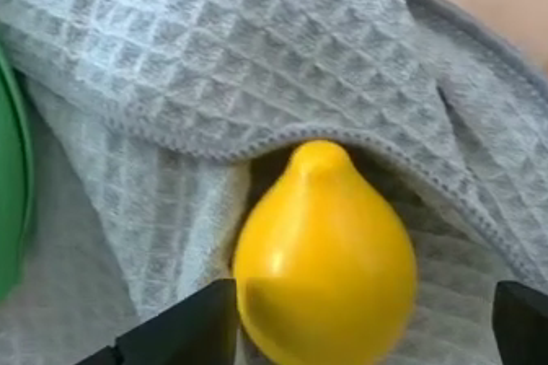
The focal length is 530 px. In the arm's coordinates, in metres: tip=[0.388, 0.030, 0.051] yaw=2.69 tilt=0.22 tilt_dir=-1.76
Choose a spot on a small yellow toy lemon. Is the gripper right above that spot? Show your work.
Small yellow toy lemon: pixel (325, 264)
Where the gripper would land: (367, 288)
Offset right in the picture ≈ -0.010 m
Offset up in the picture ≈ 0.006 m
Picture right, in the arm's axes = (cos(yaw), sin(yaw)) = (cos(2.69), sin(2.69)) = (-0.900, 0.436)
Picture up, in the arm's axes = (-sin(yaw), cos(yaw)) = (-0.436, -0.900)
Move = offset right * picture right + offset up * picture up = -0.010 * (-0.900, 0.436) + 0.006 * (-0.436, -0.900) = (0.006, -0.010) m
Goal = tip + move = (0.388, 0.030) + (0.006, -0.010) = (0.394, 0.020) m
Length of the move = sqrt(0.006^2 + (-0.010)^2) = 0.012 m
Lined up (within 0.02 m)? 0.012 < 0.02, so yes
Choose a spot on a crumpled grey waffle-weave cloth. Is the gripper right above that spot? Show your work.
Crumpled grey waffle-weave cloth: pixel (185, 59)
Where the gripper would land: (367, 288)
Offset right in the picture ≈ -0.041 m
Offset up in the picture ≈ 0.051 m
Picture right, in the arm's axes = (cos(yaw), sin(yaw)) = (cos(2.69), sin(2.69)) = (-0.900, 0.436)
Picture up, in the arm's axes = (-sin(yaw), cos(yaw)) = (-0.436, -0.900)
Move = offset right * picture right + offset up * picture up = -0.041 * (-0.900, 0.436) + 0.051 * (-0.436, -0.900) = (0.015, -0.064) m
Goal = tip + move = (0.388, 0.030) + (0.015, -0.064) = (0.403, -0.034) m
Length of the move = sqrt(0.015^2 + (-0.064)^2) = 0.066 m
Lined up (within 0.02 m)? 0.066 >= 0.02, so no
